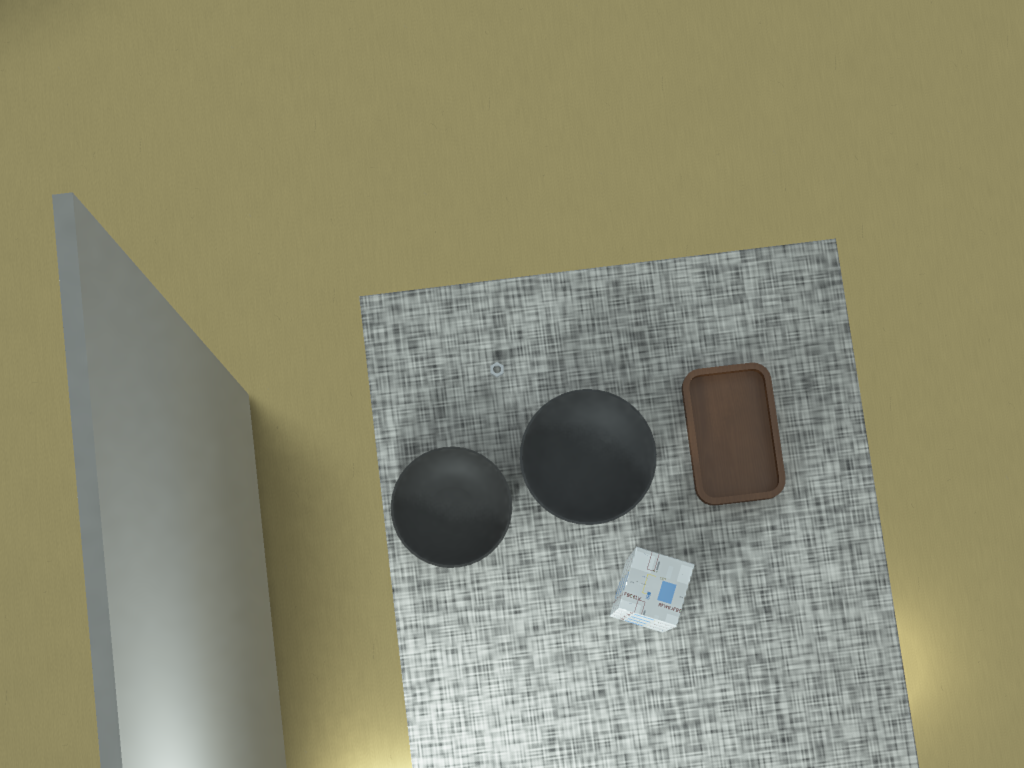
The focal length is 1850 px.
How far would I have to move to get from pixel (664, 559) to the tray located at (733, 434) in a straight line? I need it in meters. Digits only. 0.28
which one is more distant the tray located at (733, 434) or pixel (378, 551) pixel (378, 551)
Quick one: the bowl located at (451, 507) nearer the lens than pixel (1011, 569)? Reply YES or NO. YES
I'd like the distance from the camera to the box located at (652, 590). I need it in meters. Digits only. 2.08
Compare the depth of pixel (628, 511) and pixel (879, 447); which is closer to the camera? pixel (628, 511)
